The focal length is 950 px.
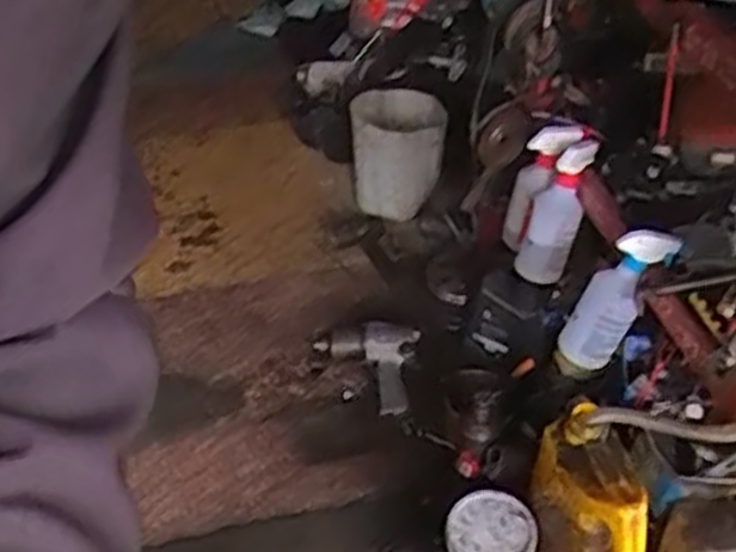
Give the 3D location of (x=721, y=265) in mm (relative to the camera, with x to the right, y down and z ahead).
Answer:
(428, -12, 1146)

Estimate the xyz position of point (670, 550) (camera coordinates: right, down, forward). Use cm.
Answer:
(39.9, 36.1, 124.6)

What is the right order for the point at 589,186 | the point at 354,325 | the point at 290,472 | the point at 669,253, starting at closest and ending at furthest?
the point at 669,253 < the point at 589,186 < the point at 290,472 < the point at 354,325

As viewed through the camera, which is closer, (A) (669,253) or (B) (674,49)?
(B) (674,49)

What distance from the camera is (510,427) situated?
4.990ft

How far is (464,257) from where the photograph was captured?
63.85 inches

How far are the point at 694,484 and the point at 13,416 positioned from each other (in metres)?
1.098

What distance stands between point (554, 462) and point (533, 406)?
32.8cm

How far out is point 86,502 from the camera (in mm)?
313

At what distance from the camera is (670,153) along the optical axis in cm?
124.6

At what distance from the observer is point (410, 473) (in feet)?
4.865

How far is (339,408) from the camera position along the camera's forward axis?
1570 millimetres

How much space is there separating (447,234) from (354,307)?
0.228 metres

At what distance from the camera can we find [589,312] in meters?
1.200

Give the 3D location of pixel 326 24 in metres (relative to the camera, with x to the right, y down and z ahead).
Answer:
(-0.104, -0.636, 2.412)

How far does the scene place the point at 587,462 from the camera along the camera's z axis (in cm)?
114.5

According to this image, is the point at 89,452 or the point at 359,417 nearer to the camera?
the point at 89,452

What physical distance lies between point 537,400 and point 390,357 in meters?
0.252

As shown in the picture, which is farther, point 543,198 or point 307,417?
point 307,417

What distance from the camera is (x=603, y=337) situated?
1.221 m

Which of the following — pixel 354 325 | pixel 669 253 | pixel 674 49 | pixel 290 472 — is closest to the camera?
pixel 674 49

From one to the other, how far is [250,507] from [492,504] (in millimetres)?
379

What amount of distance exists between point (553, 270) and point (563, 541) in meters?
0.396
